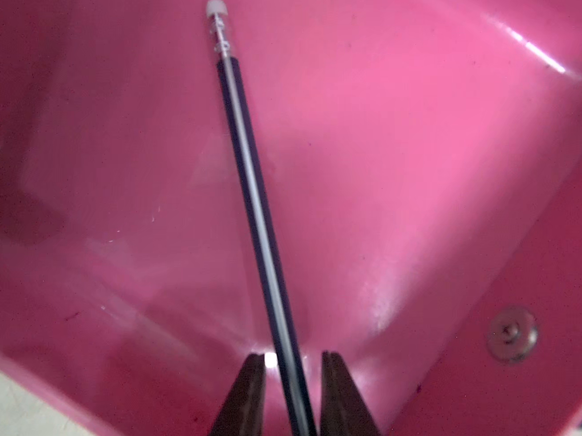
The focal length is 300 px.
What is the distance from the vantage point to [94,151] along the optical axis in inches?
4.42

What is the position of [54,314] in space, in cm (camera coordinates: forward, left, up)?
(10.9, 8.3, -3.1)

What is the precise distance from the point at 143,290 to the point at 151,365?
2.6cm

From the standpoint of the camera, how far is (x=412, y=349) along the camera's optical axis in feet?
0.367

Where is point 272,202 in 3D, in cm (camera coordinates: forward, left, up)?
(11.2, 0.7, 0.6)

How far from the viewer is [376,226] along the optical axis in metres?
0.108

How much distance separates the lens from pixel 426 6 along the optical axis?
0.314 feet

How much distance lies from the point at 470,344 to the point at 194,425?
96 millimetres

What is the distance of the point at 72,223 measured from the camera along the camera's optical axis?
117 mm

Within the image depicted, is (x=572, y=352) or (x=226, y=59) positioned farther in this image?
(x=226, y=59)

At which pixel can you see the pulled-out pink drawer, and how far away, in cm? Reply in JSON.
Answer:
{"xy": [482, 172], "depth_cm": 10.1}

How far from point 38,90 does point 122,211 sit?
0.050 metres

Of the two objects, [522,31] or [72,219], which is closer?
[522,31]

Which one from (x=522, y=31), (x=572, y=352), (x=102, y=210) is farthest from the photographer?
(x=102, y=210)

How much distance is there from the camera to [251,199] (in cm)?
8.9

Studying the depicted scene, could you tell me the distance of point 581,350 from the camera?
68mm

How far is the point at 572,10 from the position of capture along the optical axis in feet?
0.256

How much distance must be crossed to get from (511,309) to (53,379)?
0.452 ft
